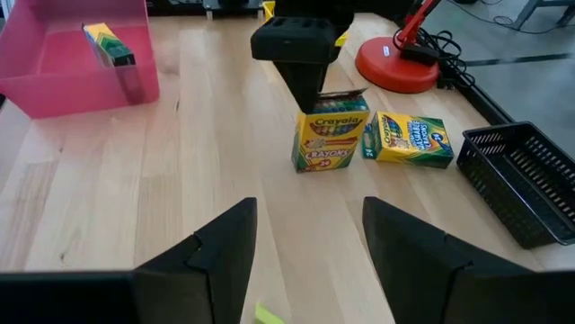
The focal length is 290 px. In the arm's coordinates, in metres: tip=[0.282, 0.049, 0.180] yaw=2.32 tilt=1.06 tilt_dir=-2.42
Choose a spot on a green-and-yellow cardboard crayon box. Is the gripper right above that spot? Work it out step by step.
Green-and-yellow cardboard crayon box: pixel (406, 139)
Going straight down, the gripper lands at: (283, 323)
Offset right in the picture ≈ 0.160 m
Offset up in the picture ≈ 0.216 m
Picture right, in the arm's axes = (cos(yaw), sin(yaw)) = (cos(2.32), sin(2.32)) = (-0.681, 0.732)
Picture up, in the arm's axes = (-sin(yaw), cos(yaw)) = (-0.732, -0.681)
Move = offset right × picture right + offset up × picture up = 0.160 × (-0.681, 0.732) + 0.216 × (-0.732, -0.681) = (-0.267, -0.030) m
New position = tip + move = (0.282, 0.049) + (-0.267, -0.030) = (0.015, 0.019) m
Distance to move = √((-0.267)² + (-0.030)²) = 0.269 m
Lined up (within 0.02 m)? 0.269 ≥ 0.02, so no
